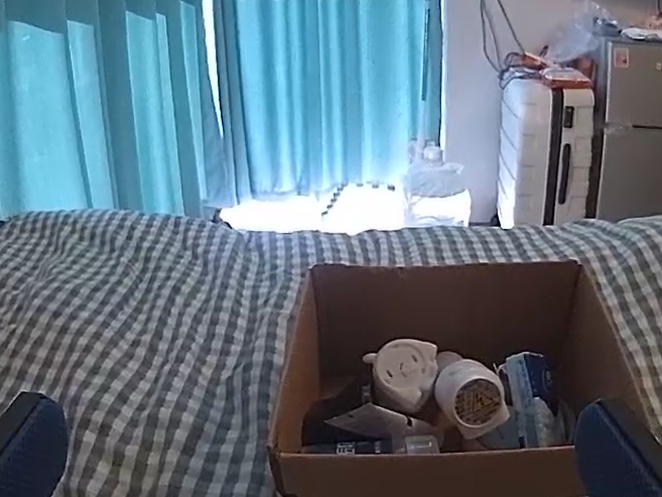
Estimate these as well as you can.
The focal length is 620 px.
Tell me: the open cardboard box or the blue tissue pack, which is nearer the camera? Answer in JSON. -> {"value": "open cardboard box"}
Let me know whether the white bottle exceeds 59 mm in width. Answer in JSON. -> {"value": false}
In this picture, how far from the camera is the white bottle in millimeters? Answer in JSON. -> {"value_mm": 385}
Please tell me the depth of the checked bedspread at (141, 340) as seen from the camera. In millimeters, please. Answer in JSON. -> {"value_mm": 558}
